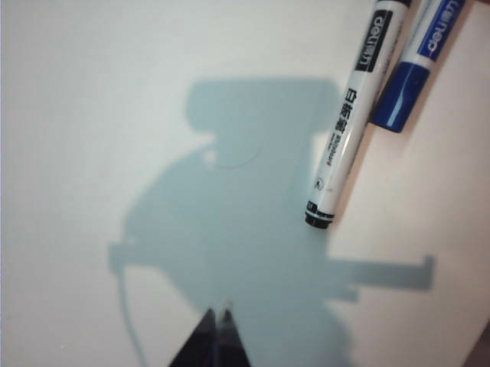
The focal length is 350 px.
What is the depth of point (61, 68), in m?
0.21
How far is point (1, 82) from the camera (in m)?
0.22
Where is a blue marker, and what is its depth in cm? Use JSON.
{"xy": [439, 14], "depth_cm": 15.6}
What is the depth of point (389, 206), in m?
0.18
